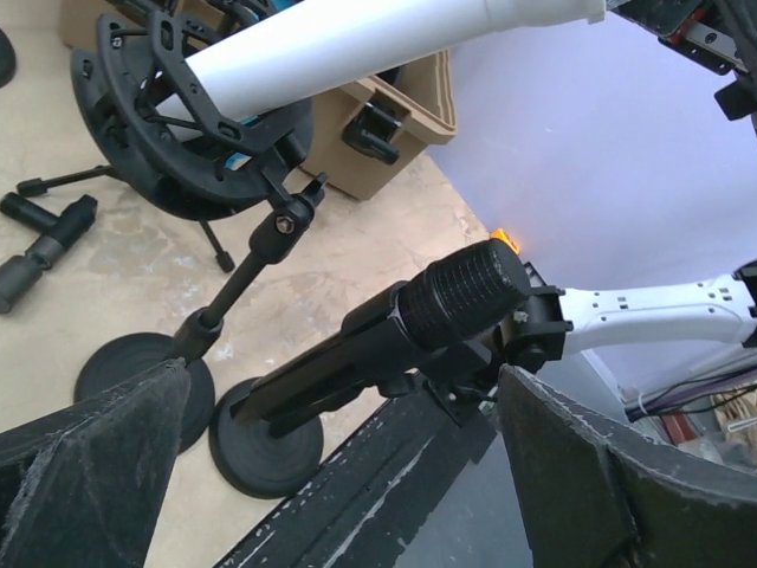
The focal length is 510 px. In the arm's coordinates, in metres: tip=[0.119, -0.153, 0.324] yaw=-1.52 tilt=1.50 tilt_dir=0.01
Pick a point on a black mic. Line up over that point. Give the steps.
Black mic: at (434, 310)
Spot straight below the gripper: (113, 547)
Error right in the picture ≈ 0.075 m
Error up in the picture ≈ 0.074 m
Picture right, in the arm's axes = (cos(yaw), sin(yaw)) = (cos(-1.52), sin(-1.52)) = (0.051, -0.999)
Picture up, in the arm's axes = (-sin(yaw), cos(yaw)) = (0.999, 0.051)
Move = error right × picture right + error up × picture up = 0.075 × (0.051, -0.999) + 0.074 × (0.999, 0.051) = (0.078, -0.071) m
Goal = tip + move = (0.119, -0.153) + (0.078, -0.071) = (0.197, -0.224) m
Distance to move = √(0.078² + (-0.071)²) = 0.105 m
Lined up to begin with (within 0.02 m)? 0.105 ≥ 0.02, so no
